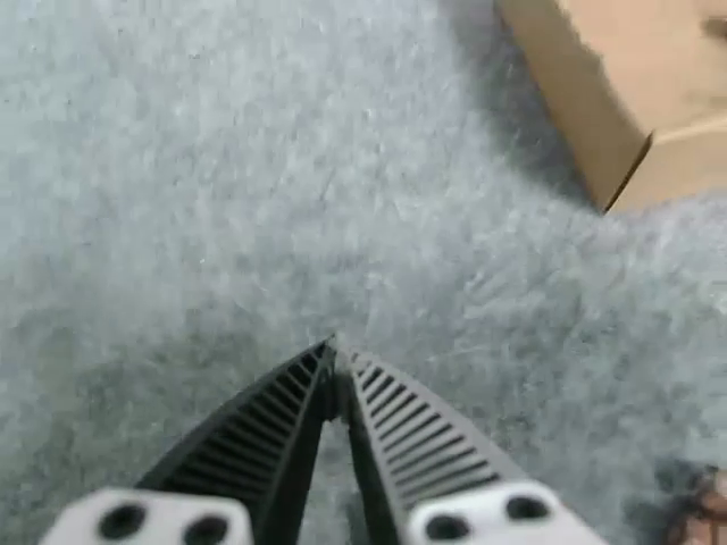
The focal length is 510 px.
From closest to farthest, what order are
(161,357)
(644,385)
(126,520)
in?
(126,520)
(644,385)
(161,357)

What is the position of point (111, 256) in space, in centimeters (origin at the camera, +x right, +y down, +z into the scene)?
(-11.6, -0.8, 23.8)

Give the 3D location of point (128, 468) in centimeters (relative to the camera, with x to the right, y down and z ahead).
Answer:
(-8.9, 7.5, 19.6)

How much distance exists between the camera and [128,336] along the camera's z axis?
0.720ft

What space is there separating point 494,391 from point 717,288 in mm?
98

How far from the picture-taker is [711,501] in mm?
167

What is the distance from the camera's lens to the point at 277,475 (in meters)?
0.086

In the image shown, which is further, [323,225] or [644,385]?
[323,225]

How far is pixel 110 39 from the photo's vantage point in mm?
302

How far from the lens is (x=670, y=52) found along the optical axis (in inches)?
9.96

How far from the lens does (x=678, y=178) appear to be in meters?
0.206

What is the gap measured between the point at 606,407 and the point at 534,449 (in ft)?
0.102

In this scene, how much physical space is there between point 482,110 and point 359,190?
0.074 metres

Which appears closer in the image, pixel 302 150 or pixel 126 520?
pixel 126 520

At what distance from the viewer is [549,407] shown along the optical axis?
7.49 inches

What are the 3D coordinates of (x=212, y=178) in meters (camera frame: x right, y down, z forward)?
(-0.073, -0.046, 0.250)

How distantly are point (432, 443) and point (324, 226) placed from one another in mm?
154

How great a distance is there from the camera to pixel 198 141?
0.859 ft

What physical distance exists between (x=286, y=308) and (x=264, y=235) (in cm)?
3.8

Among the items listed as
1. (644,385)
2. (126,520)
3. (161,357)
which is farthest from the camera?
(161,357)

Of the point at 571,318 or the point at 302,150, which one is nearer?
the point at 571,318

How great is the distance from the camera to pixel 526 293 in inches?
8.23
